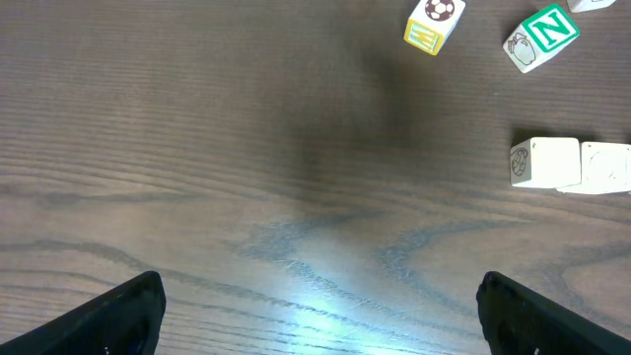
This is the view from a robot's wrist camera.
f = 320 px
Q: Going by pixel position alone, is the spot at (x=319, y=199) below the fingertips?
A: No.
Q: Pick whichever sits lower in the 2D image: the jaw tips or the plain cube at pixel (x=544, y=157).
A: The jaw tips.
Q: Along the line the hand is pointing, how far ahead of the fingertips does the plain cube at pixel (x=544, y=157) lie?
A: 12 centimetres.
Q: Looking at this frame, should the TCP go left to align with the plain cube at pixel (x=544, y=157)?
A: No.
